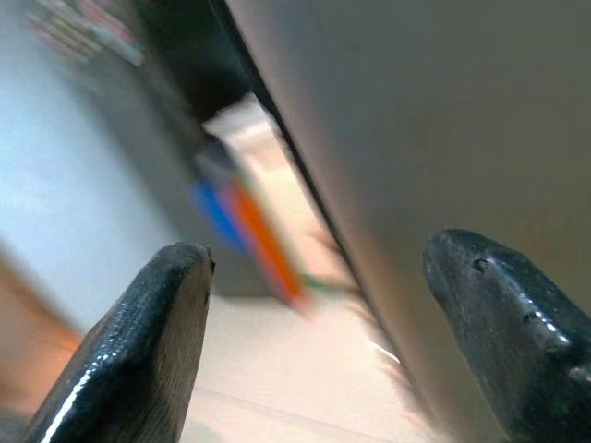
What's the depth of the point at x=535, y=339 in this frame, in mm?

approx. 61mm

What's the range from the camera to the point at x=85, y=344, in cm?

approx. 6.0cm

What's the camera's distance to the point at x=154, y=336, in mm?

approx. 62mm

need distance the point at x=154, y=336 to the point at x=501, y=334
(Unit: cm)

approx. 6.3cm

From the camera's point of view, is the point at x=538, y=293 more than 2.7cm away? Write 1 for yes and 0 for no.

1

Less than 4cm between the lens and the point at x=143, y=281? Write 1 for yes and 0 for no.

0

